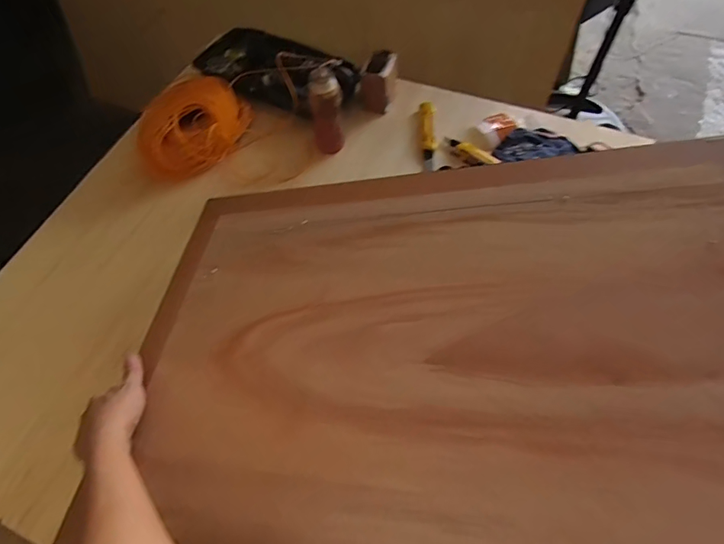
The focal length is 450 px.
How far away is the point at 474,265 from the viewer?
510 millimetres

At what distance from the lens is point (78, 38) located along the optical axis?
1.595 meters

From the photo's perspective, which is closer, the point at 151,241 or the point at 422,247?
the point at 422,247

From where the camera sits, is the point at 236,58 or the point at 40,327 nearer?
the point at 40,327

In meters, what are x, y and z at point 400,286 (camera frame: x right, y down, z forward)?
(0.044, 0.017, 0.518)

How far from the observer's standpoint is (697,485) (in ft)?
1.111

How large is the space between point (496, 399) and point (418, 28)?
1274 mm

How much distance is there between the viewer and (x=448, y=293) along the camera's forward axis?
19.58 inches

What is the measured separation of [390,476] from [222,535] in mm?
169

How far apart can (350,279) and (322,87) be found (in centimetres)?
40.3

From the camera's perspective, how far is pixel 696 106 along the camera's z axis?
1917mm

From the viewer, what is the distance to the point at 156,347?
57.9cm

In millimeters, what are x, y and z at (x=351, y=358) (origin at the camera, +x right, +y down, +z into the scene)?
(-12, 96, 492)

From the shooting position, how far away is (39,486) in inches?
24.41

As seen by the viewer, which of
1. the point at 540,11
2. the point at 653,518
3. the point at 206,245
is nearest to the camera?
the point at 653,518

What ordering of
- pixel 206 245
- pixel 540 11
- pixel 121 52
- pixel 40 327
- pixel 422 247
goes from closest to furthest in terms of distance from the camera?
1. pixel 422 247
2. pixel 206 245
3. pixel 40 327
4. pixel 540 11
5. pixel 121 52

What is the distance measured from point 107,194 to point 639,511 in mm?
896

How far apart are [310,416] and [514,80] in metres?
1.266

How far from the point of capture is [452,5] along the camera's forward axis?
125.0cm

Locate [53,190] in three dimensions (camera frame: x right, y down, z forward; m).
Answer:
(-1.135, -0.298, 1.635)

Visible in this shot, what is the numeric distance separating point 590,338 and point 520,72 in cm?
114.6

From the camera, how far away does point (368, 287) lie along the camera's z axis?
0.530 metres

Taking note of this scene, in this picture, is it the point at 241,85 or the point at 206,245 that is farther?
the point at 241,85
